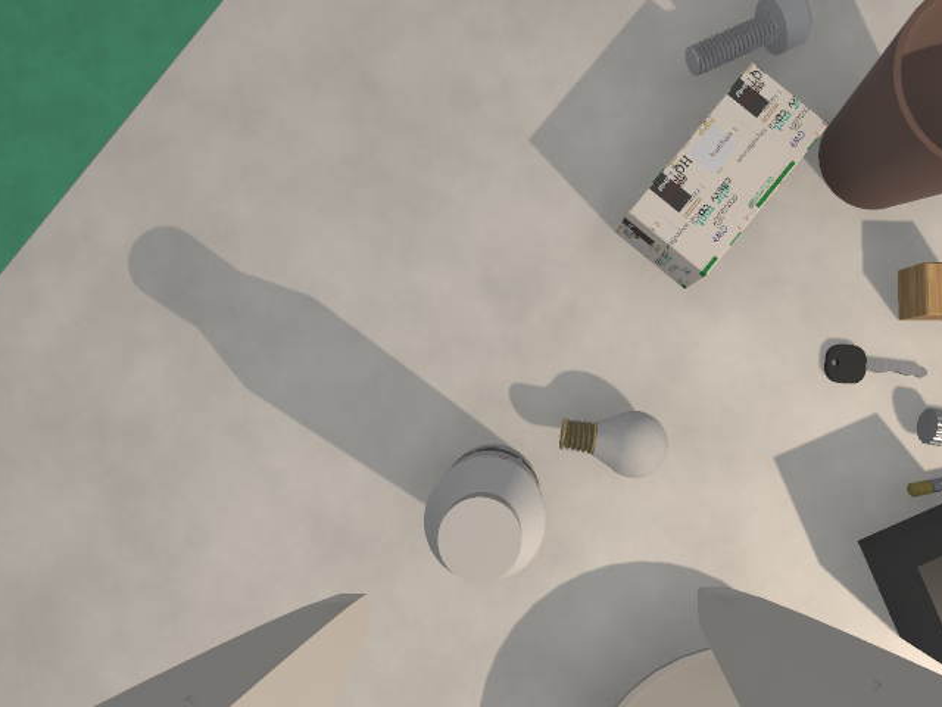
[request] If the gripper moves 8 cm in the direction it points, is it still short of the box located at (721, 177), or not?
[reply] yes
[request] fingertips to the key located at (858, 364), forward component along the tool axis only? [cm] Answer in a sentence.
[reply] Looking down the gripper's axis, the fingertips are behind the key located at (858, 364) by 22.9 cm.
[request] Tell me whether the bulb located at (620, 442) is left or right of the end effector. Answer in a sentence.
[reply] Relative to the gripper, the bulb located at (620, 442) is on the right.
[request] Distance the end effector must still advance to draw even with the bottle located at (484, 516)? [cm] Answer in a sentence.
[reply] Counting only the direction the gripper points, the bottle located at (484, 516) is ahead of the jaw tips by 10.7 cm.
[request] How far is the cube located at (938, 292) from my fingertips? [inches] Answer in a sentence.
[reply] From the end effector fingertips to the cube located at (938, 292) it is 12.0 in.
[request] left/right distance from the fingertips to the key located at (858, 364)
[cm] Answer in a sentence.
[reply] The side-to-side move that centers the gripper on the key located at (858, 364) is 17.7 cm to the right.
